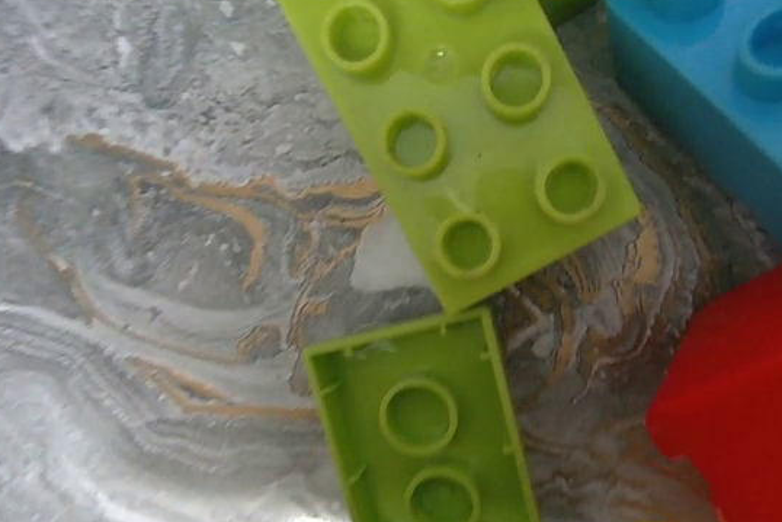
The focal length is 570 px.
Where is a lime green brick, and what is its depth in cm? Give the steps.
Pixel: (455, 90)
Opposite edges: (362, 154), (560, 47)
Apparent size = sqrt((560 - 362)^2 + (154 - 47)^2) = 225 px
Physical size: about 3.1 cm
Distance = focal length * physical size / apparent size = 570 * 3.1 / 225 = 7.9 cm
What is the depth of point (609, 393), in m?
0.103
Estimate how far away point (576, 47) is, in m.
0.094
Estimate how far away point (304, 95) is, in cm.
10.0
